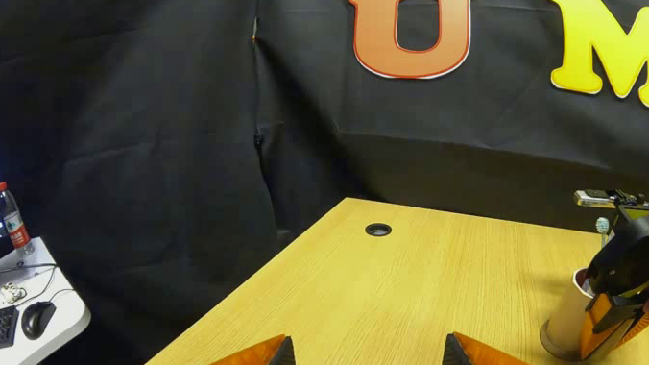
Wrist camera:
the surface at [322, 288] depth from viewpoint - 40 cm
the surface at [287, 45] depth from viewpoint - 67 cm
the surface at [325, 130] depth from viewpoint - 71 cm
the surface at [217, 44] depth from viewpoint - 61 cm
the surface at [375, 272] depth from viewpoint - 43 cm
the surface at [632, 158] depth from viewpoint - 38 cm
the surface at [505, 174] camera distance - 54 cm
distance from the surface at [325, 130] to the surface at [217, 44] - 35 cm
